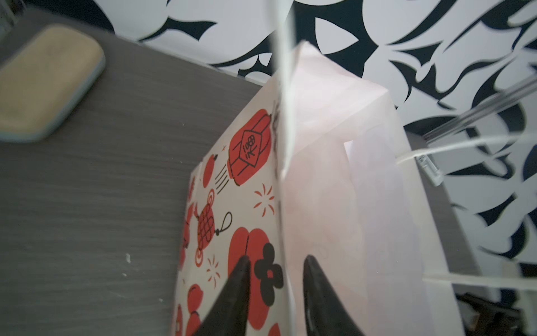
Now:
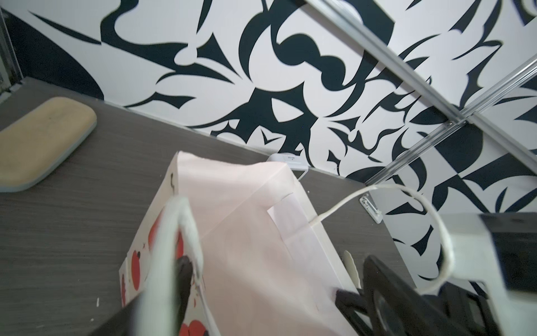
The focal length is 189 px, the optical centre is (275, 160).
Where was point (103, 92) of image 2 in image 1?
[112, 23]
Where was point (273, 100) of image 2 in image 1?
[318, 21]
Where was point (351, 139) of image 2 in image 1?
[419, 78]
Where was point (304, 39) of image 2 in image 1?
out of view
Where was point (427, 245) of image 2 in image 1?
[501, 215]
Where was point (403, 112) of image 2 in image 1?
[517, 32]
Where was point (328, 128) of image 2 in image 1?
[389, 62]
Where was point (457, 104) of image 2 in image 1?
out of view
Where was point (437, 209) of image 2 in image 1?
[529, 175]
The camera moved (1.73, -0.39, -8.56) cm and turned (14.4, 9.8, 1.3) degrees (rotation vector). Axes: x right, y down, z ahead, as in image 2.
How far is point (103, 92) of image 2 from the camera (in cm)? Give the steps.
In image 1: (112, 23)
Lens distortion: small, but non-square pixels can throw off triangulation
Depth by eye ≈ 45.9 cm
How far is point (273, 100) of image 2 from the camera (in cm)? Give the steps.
In image 1: (318, 21)
Lens distortion: small, but non-square pixels can throw off triangulation
Depth by eye ≈ 54.8 cm
